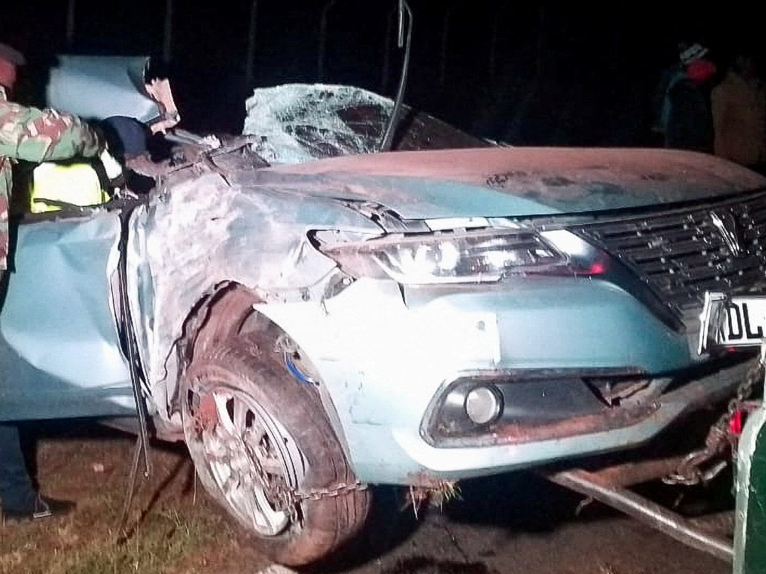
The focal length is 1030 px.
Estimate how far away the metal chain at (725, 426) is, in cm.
272.1
